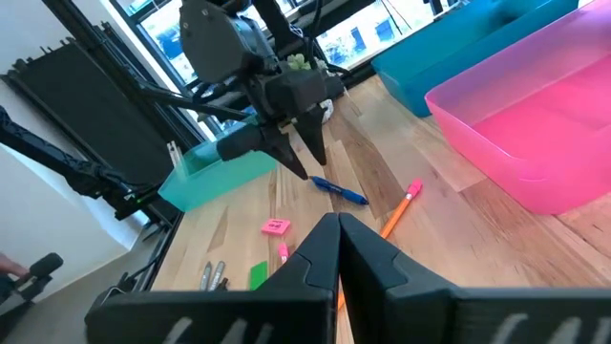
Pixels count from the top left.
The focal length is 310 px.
Prompt: If the image centre were the origin and the x-axis pointed left, would the pencil @ (414,187)'s x value be negative or positive?
Response: Negative.

Prompt: Starting at the middle of the photo, does the path to the shallow pink plastic bin @ (520,110) head towards or away from the left border?
Response: Away from.

